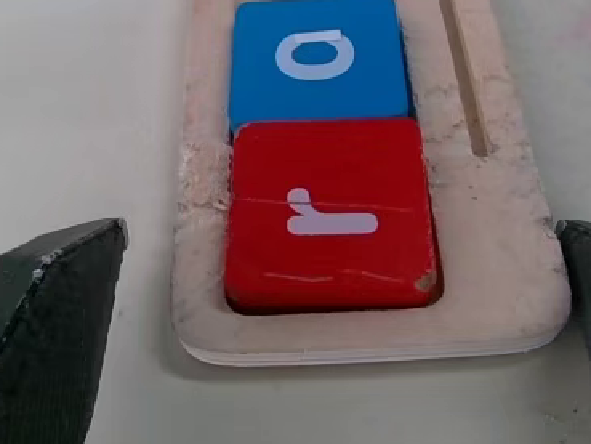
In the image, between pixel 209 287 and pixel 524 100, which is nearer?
pixel 209 287

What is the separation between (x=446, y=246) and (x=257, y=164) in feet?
0.104

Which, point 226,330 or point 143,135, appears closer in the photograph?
point 226,330

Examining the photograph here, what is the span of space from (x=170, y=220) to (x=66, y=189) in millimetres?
21

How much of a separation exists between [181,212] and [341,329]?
0.032 metres

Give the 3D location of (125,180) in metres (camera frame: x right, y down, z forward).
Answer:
(-0.031, -0.008, 0.113)

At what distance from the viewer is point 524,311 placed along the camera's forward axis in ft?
0.301

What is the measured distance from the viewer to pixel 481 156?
10.5 cm

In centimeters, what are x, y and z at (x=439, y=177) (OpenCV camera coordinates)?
(2.3, -0.7, 10.3)

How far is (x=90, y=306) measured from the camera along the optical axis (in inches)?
3.44

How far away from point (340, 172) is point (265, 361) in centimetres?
3.1

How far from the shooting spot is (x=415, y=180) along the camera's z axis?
97 mm

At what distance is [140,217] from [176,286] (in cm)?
2.0

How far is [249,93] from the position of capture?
10.9cm

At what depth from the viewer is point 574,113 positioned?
0.114 metres

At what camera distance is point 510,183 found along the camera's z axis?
10.2cm

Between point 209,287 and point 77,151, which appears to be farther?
point 77,151

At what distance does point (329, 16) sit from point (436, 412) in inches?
2.82

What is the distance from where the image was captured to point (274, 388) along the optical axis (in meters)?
0.095

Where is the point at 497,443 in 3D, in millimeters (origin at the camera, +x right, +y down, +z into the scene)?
(28, 31, 90)

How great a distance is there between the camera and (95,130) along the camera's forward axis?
12.0 centimetres
